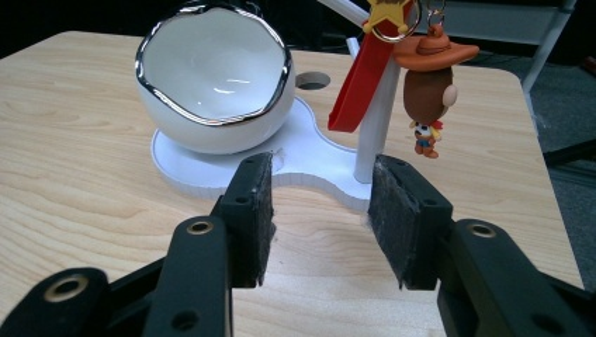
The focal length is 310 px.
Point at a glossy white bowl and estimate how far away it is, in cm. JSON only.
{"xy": [215, 76], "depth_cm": 31.2}
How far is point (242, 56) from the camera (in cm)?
30.5
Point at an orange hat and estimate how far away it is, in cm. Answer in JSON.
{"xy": [425, 52], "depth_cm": 15.2}
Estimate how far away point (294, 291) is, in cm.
20.4
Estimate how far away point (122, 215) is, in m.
0.26
